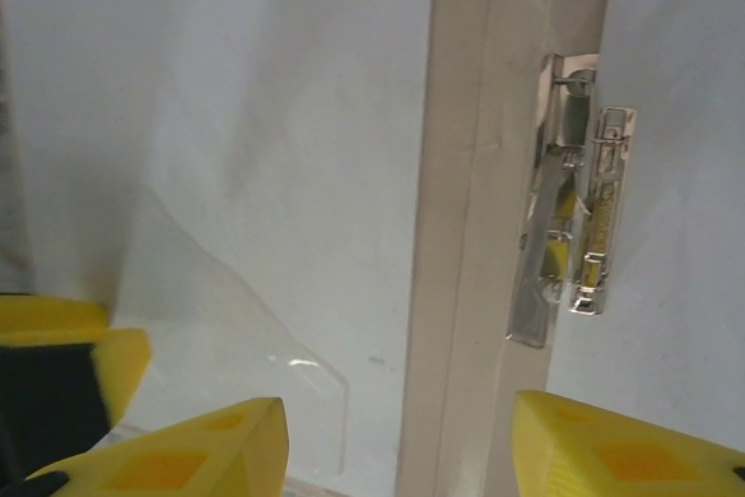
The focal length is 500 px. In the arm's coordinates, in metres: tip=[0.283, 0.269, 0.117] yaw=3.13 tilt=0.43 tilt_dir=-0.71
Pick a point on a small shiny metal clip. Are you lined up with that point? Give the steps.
Small shiny metal clip: at (564, 230)
Spot straight below the gripper: (486, 280)
Gap right in the picture ≈ 0.027 m
Gap up in the picture ≈ 0.019 m
Picture right, in the arm's axes = (cos(yaw), sin(yaw)) = (cos(3.13), sin(3.13)) = (-1.000, 0.012)
Picture up, in the arm's axes = (-sin(yaw), cos(yaw)) = (-0.012, -1.000)
Move = gap right · picture right + gap up · picture up = 0.027 · (-1.000, 0.012) + 0.019 · (-0.012, -1.000) = (-0.027, -0.019) m
Target = tip + move = (0.283, 0.269) + (-0.027, -0.019) = (0.256, 0.250) m
Length of the move = √((-0.027)² + (-0.019)²) = 0.033 m
Lined up (within 0.02 m)? 0.033 ≥ 0.02, so no
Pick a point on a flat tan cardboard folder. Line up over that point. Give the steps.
Flat tan cardboard folder: at (462, 179)
Spot straight below the gripper: (486, 280)
Gap right in the picture ≈ -0.009 m
Gap up in the picture ≈ 0.038 m
Picture right, in the arm's axes = (cos(yaw), sin(yaw)) = (cos(3.13), sin(3.13)) = (-1.000, 0.012)
Picture up, in the arm's axes = (-sin(yaw), cos(yaw)) = (-0.012, -1.000)
Move = gap right · picture right + gap up · picture up = -0.009 · (-1.000, 0.012) + 0.038 · (-0.012, -1.000) = (0.009, -0.038) m
Target = tip + move = (0.283, 0.269) + (0.009, -0.038) = (0.292, 0.231) m
Length of the move = √(0.009² + (-0.038)²) = 0.039 m
Lined up before the move (within 0.02 m)? 0.039 ≥ 0.02, so no
